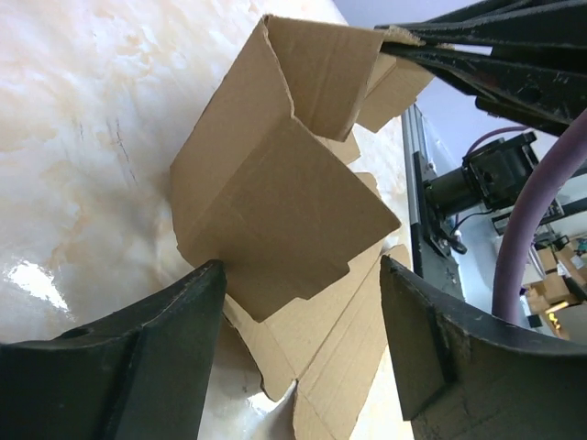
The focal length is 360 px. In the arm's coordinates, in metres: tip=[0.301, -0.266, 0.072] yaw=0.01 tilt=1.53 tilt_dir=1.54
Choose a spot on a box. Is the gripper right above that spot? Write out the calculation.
Box: pixel (276, 203)
Spot straight below the gripper: (216, 306)
Offset right in the image ≈ -0.032 m (as if seen from straight overhead; perspective puts the point's pixel right of the landing spot)
Offset up in the image ≈ 0.003 m
Image right, in the arm's axes = (cos(yaw), sin(yaw)) = (cos(0.01), sin(0.01)) = (1.000, 0.010)
Image up, in the arm's axes = (-sin(yaw), cos(yaw)) = (-0.010, 1.000)
Move = offset right × image right + offset up × image up = -0.032 × (1.000, 0.010) + 0.003 × (-0.010, 1.000) = (-0.032, 0.003) m
New position = tip + move = (0.301, -0.266) + (-0.032, 0.003) = (0.269, -0.263) m
Distance to move = √((-0.032)² + 0.003²) = 0.032 m
Lined up (within 0.02 m)? 0.032 ≥ 0.02, so no
